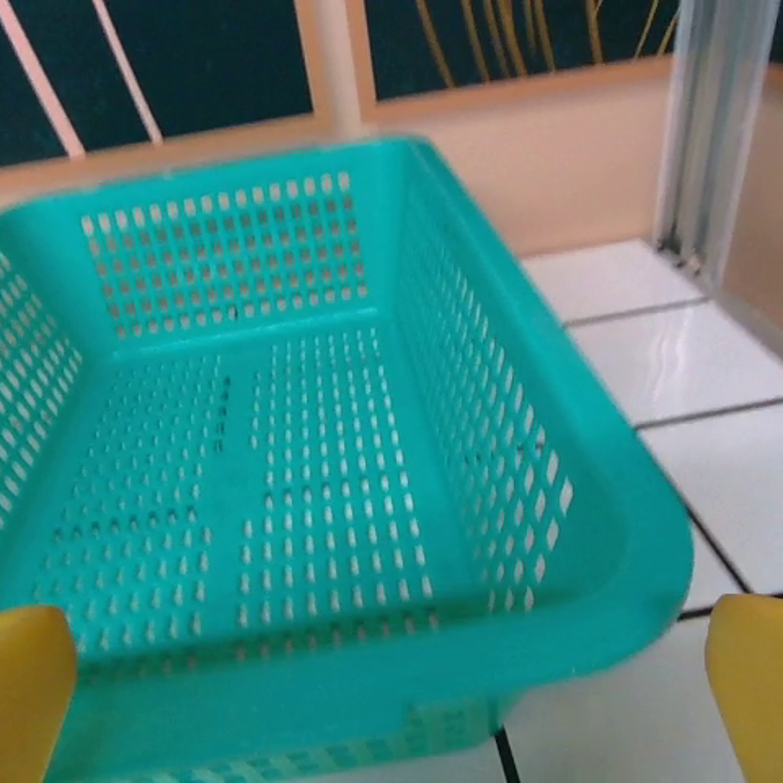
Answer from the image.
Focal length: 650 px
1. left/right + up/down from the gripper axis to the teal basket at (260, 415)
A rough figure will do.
6 centimeters to the left, 9 centimeters down
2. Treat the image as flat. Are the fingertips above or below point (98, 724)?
above
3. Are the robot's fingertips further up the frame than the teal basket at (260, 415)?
no
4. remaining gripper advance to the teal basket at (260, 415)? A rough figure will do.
24 centimeters
